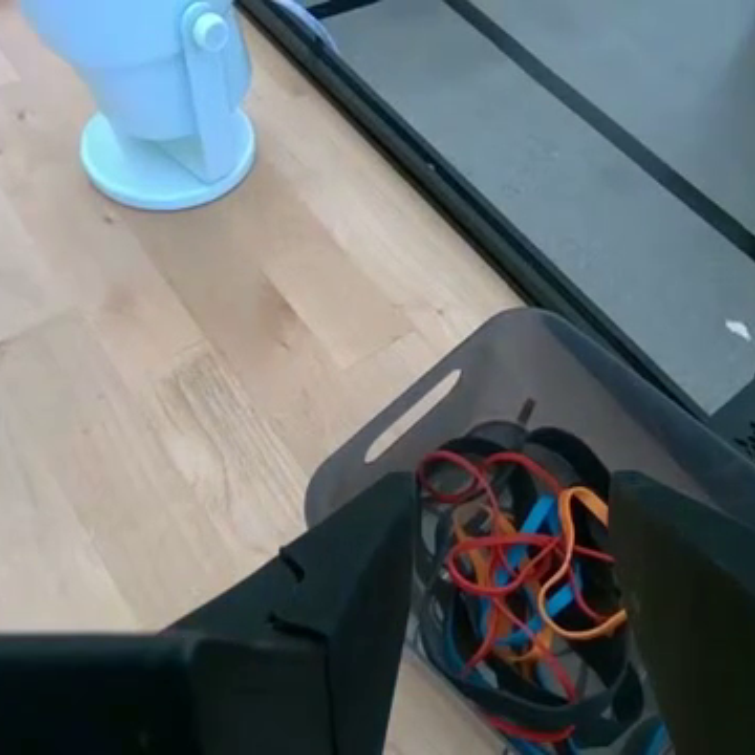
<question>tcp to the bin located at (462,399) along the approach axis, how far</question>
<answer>0.188 metres</answer>
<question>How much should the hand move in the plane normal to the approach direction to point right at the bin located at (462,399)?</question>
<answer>0.003 metres to the left, then 0.059 metres down</answer>
